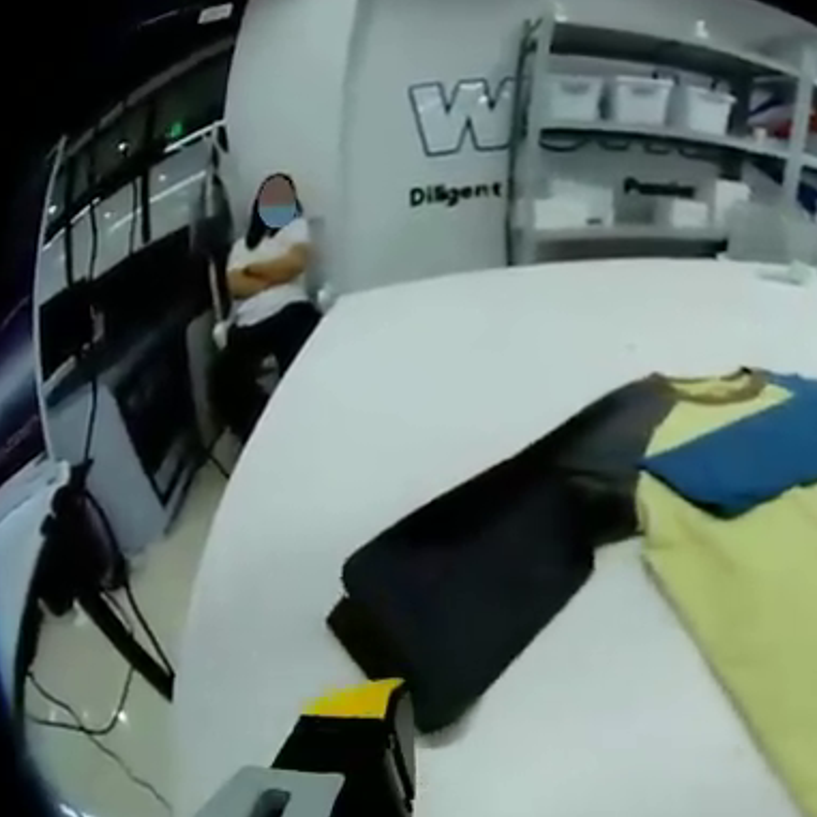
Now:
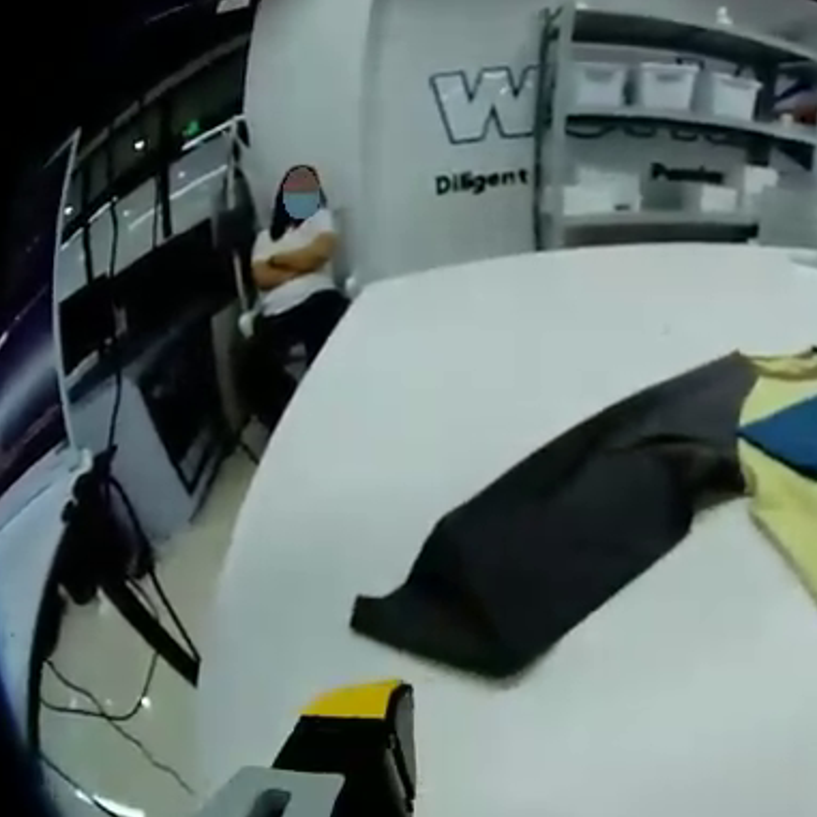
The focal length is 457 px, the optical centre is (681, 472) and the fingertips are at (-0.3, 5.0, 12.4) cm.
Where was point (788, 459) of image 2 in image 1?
[689, 495]
